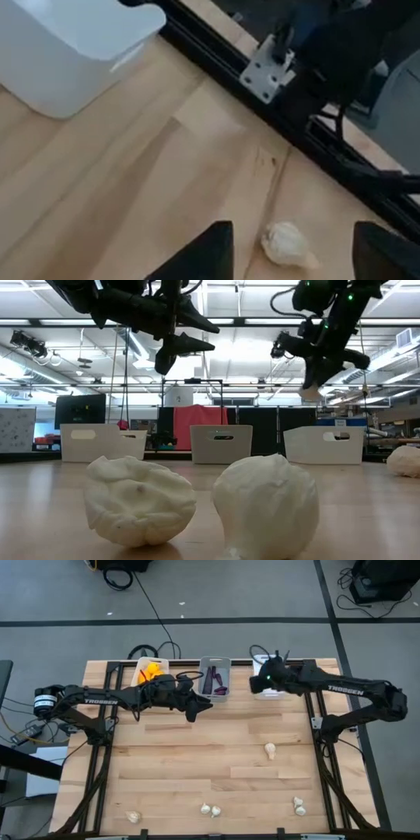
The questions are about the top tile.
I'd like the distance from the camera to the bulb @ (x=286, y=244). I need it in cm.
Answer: 42.5 cm
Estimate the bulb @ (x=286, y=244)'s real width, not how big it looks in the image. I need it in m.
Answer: 0.042 m
